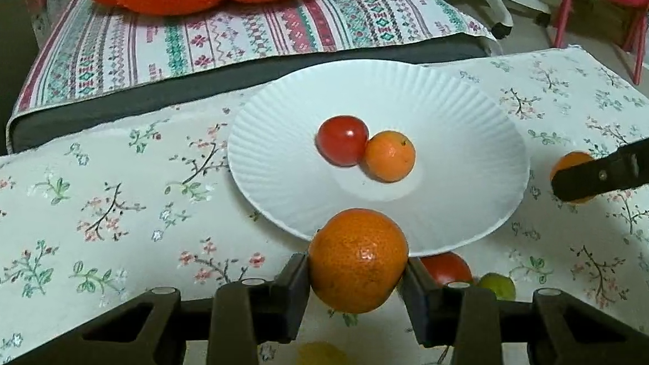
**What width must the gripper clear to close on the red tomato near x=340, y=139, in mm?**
35mm

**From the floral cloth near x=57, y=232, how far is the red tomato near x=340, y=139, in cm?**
22.3cm

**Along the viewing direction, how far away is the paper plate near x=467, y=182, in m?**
0.285m

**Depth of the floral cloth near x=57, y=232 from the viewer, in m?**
0.240m

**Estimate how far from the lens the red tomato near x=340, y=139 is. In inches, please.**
11.6in

